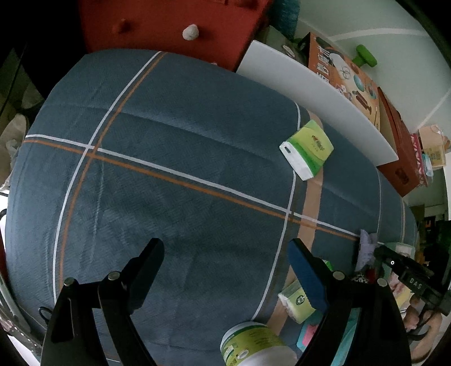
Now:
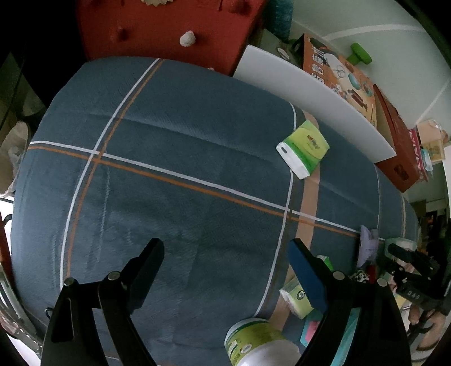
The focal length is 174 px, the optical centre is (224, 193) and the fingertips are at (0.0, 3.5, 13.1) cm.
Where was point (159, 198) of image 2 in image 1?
[157, 197]
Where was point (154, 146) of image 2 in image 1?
[153, 142]
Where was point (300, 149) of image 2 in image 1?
[304, 149]
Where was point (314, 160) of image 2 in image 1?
[319, 162]
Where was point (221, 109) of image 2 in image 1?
[224, 106]
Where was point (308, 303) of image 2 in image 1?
[307, 304]
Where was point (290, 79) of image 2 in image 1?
[294, 77]
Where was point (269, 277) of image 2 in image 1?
[268, 280]
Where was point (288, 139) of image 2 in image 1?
[292, 139]
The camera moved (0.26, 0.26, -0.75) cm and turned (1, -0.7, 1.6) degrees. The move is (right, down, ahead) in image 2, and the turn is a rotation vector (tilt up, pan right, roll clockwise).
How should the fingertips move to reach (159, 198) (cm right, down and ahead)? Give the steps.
Same point in image 1: (157, 197)
Lens distortion: small
With the camera's turn undone = (157, 197) rotated by (-1, 0.7, -1.6) degrees = (160, 202)
Disparity in y = 202 - 198 = 4 px, too small to triangulate
Depth by eye ≈ 14.1 cm
Right of the camera ≈ -5.6 cm
Down from the camera ≈ 0.4 cm
From the fingertips = (right, down, depth) - fingertips = (-5.6, 0.4, 14.1) - (0.0, 3.5, 13.1) = (-5.6, -3.1, 1.0) cm
Would closing now pinch that exact spot? no
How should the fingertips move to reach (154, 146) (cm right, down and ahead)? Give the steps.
Same point in image 1: (153, 142)
Lens distortion: small
With the camera's turn undone = (153, 142) rotated by (-1, 0.7, -1.6) degrees = (154, 147)
Disparity in y = 147 - 146 = 1 px, too small to triangulate
Depth by eye ≈ 14.7 cm
Right of the camera ≈ -6.5 cm
Down from the camera ≈ -4.4 cm
From the fingertips = (right, down, depth) - fingertips = (-6.5, -4.4, 14.7) - (0.0, 3.5, 13.1) = (-6.5, -7.9, 1.6) cm
Would closing now pinch that exact spot? no
